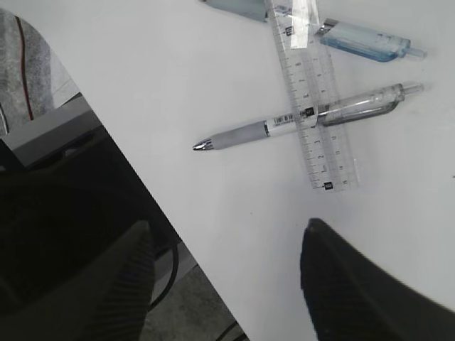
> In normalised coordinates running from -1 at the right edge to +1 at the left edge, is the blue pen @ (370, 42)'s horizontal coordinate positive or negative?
Negative.
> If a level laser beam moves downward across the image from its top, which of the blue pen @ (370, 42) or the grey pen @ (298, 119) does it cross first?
The blue pen.
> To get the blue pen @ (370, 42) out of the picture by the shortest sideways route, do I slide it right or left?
Right.
